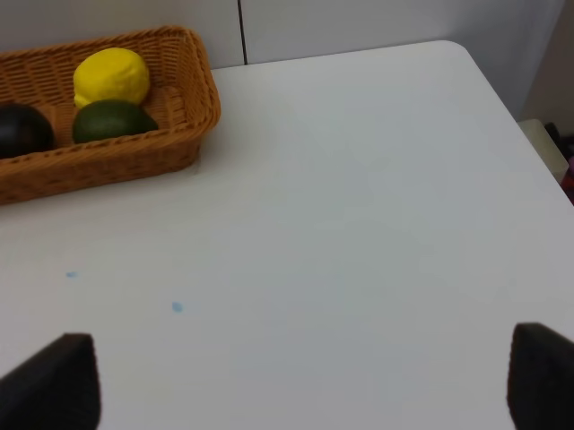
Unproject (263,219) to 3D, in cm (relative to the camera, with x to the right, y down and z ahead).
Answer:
(-2.0, 0.1, 48.6)

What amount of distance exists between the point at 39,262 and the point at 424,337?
1.070 feet

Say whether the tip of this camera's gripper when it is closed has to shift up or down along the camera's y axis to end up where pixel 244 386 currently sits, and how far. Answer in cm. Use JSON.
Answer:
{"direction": "down", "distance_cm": 8.9}

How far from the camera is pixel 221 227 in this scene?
0.484 m

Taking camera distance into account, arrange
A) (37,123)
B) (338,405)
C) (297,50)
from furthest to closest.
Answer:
(297,50) > (37,123) > (338,405)

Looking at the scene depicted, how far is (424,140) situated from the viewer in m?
0.542

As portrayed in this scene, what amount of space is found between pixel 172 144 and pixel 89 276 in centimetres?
13.2

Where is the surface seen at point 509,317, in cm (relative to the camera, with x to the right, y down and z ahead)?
(16.7, 7.4, 40.7)

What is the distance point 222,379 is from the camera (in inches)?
15.33

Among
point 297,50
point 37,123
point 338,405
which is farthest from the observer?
point 297,50

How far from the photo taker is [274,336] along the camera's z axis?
409mm

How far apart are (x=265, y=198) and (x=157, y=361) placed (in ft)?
0.582

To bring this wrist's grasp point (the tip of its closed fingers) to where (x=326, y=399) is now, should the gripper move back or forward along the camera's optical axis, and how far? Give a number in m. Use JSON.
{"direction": "forward", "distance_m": 0.255}

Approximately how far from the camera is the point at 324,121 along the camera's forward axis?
22.50 inches

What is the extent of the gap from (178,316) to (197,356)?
0.039 m

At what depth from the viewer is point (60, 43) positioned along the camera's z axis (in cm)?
59.3

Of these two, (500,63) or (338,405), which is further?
(500,63)

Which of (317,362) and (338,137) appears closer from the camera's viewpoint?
(317,362)

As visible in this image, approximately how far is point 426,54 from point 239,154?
0.875ft

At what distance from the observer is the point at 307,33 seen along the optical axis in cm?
62.5

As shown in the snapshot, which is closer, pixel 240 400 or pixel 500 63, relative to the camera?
pixel 240 400

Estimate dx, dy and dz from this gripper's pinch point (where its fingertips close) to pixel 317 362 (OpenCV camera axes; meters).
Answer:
(0.019, 0.074, 0.273)

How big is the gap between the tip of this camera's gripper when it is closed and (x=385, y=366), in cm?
28.6

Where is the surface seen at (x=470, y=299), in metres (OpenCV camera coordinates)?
(0.142, 0.063, 0.419)

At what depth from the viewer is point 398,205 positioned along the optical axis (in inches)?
19.16

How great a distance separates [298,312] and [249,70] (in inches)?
13.24

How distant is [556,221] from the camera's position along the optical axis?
464 mm
